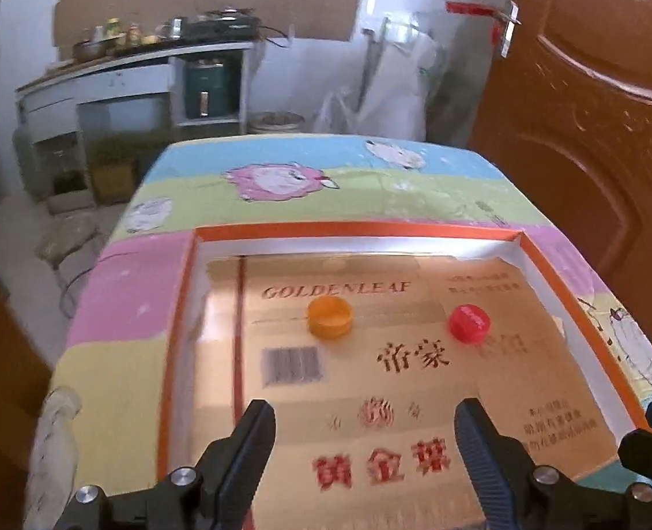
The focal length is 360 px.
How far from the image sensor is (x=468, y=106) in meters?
1.350

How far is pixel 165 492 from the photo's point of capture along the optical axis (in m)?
0.064

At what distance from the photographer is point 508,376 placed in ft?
0.690

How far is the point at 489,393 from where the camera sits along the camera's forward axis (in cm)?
19.9

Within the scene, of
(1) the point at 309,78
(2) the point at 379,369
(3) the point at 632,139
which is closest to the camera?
(2) the point at 379,369

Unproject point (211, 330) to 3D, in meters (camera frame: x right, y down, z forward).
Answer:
(-0.077, 0.042, 0.226)

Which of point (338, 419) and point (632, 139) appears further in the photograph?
point (632, 139)

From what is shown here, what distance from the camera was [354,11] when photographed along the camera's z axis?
62.48 inches

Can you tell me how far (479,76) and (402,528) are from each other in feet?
5.322

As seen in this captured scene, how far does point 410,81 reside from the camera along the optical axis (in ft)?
4.024

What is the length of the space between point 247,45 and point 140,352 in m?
1.404

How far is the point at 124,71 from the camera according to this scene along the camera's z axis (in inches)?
46.09

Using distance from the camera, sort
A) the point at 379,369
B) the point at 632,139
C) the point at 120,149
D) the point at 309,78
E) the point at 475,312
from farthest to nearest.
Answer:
the point at 309,78, the point at 120,149, the point at 632,139, the point at 475,312, the point at 379,369

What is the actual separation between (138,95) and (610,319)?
6.068 feet

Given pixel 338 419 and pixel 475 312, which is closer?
pixel 338 419

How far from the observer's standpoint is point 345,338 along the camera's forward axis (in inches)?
8.95

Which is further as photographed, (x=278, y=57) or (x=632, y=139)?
(x=278, y=57)

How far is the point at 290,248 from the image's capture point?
0.943 feet

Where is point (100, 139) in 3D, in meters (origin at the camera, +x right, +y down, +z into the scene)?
(-1.176, -0.683, 1.489)

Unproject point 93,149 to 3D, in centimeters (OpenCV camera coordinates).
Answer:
(-118.5, -62.1, 145.3)

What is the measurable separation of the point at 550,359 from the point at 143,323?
0.303 metres

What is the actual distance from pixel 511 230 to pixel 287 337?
0.229 meters

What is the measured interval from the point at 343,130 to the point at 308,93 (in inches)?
30.02
